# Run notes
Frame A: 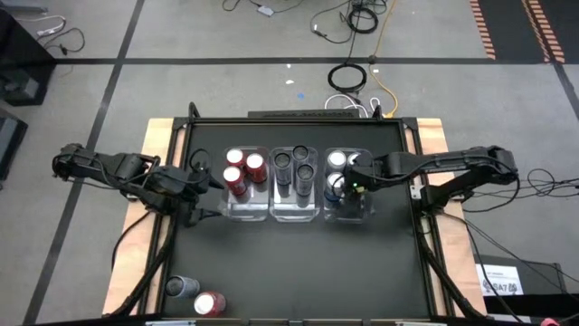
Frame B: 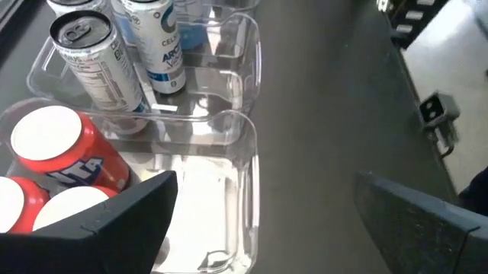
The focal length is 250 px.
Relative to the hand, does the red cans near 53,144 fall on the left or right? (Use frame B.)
left
